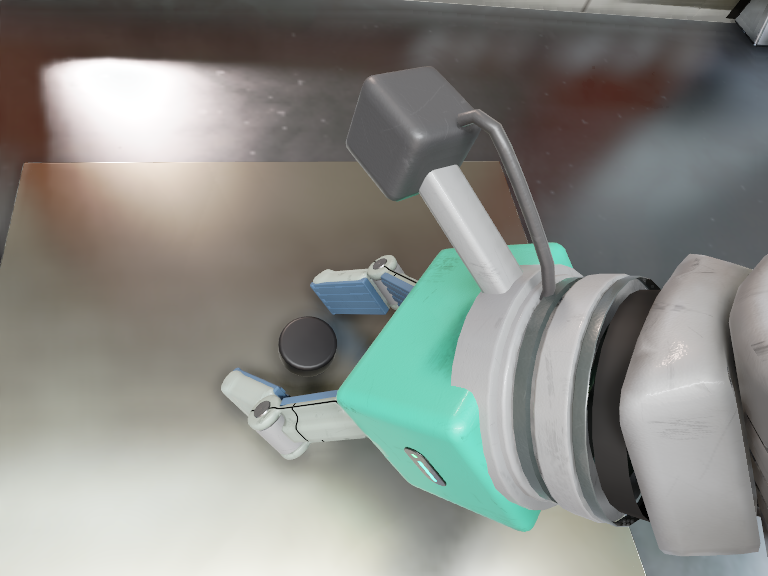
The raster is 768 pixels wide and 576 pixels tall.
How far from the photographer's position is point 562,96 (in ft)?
1.311

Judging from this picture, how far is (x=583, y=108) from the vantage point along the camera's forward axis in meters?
0.397

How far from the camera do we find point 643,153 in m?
0.383

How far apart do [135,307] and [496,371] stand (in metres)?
0.204

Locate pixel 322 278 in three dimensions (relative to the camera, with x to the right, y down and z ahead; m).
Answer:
(-0.032, -0.005, 0.249)

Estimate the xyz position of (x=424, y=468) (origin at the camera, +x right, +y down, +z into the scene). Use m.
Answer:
(0.012, 0.053, 0.142)

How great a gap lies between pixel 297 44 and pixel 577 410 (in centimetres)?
36.1

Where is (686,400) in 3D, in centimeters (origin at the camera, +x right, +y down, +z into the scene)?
(5.6, 2.1, 8.9)

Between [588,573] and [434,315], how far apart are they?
166mm

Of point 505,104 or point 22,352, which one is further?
point 505,104

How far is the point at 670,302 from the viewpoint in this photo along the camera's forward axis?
0.336 feet

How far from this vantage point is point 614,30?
0.463m

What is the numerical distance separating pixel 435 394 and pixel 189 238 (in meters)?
0.201

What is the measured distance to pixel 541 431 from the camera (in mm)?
109

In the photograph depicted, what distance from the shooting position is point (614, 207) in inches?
13.71

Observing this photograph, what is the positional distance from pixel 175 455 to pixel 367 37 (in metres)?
0.338

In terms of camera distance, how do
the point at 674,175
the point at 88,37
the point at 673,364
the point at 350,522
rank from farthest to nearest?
the point at 674,175
the point at 88,37
the point at 350,522
the point at 673,364

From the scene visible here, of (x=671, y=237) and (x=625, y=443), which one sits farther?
(x=671, y=237)

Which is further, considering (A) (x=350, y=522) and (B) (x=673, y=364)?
(A) (x=350, y=522)

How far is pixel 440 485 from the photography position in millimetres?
148

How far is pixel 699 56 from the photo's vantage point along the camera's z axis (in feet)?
1.532

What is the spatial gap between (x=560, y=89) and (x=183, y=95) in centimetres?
29.6

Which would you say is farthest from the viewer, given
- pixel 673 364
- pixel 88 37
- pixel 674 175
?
pixel 674 175
